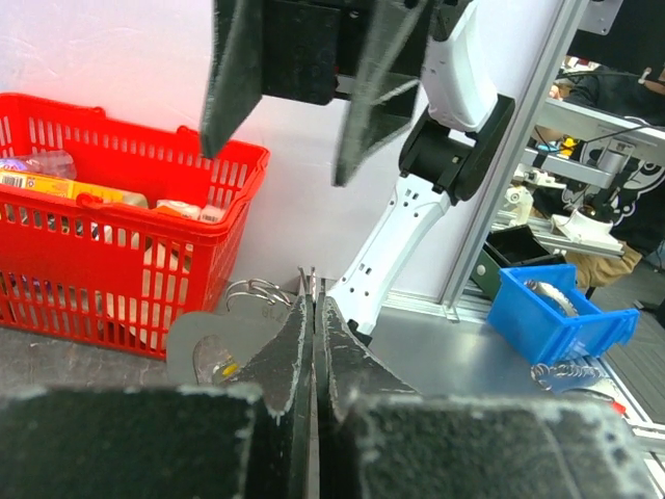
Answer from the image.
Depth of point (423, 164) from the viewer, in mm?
531 mm, roughly.

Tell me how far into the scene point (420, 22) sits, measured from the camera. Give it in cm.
It's roughly 21 cm from the lens.

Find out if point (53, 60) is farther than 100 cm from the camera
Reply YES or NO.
NO.

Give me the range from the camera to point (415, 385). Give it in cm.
Roughly 69 cm from the viewpoint.

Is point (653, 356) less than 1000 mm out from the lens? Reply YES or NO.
NO.

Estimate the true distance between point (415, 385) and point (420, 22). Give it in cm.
Around 58 cm, point to point.

